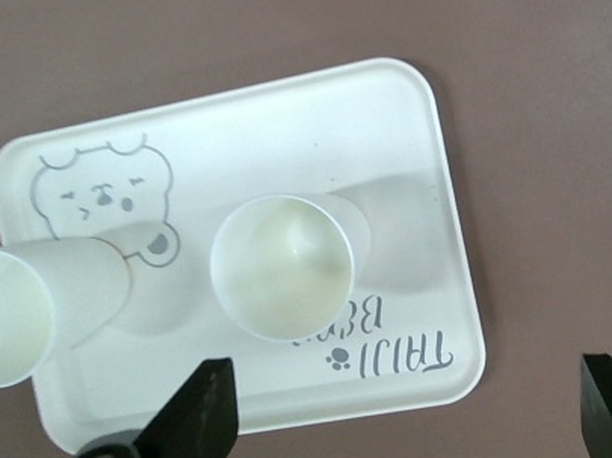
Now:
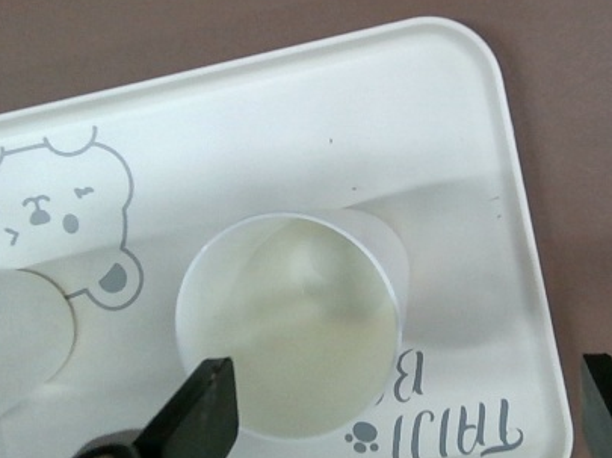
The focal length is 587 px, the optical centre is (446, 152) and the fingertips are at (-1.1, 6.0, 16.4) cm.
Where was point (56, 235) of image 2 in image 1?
[116, 212]
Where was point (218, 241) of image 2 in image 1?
[235, 216]
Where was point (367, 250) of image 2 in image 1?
[338, 224]
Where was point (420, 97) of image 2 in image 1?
[378, 114]
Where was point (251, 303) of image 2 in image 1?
[258, 260]
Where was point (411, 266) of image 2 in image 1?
[372, 234]
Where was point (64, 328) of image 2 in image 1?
[122, 280]
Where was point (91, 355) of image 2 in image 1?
[142, 300]
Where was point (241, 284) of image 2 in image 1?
[251, 246]
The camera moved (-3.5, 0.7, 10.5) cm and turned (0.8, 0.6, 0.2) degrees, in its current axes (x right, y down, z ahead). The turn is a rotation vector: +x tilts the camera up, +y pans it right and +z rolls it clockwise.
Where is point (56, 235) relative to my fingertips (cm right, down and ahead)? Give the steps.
In image 1: (116, 212)
Lens distortion: small
Corrected for the turn = (116, 212) rotated by (-0.8, -0.6, -0.2) degrees = (108, 222)
Parallax in x = 108 - 56 = 52 px
Pixels from centre = 108 - 446 = -338 px
Depth = (focal length * move right - pixels from centre * move ahead) / parallax = (587 * (-3.5) - (-338) * 10.5) / 52 = (-2054.5 - (-3549)) / 52 = 1494.5 / 52 = 28.7 cm
Right of the camera ≈ -19.3 cm
Down from the camera ≈ 4.1 cm
From the fingertips = (right, down, depth) - fingertips = (-19.3, 4.1, 28.7) - (-1.1, 6.0, 16.4) = (-18.2, -1.9, 12.3) cm
If I closed now, would that point be between the fingertips? no
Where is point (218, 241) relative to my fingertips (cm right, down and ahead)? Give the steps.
In image 1: (235, 216)
Lens distortion: small, but there's too little parallax to triangulate reliably
Depth ≈ 20.6 cm
Right of the camera = (x - centre x) * depth / focal length = (218 - 446) * 20.6 / 587 = -8.0 cm
Down from the camera = (y - centre y) * depth / focal length = (241 - 152) * 20.6 / 587 = 3.1 cm
From the fingertips = (right, down, depth) - fingertips = (-8.0, 3.1, 20.6) - (-1.1, 6.0, 16.4) = (-6.9, -2.9, 4.2) cm
If I closed now, would that point be between the fingertips? no
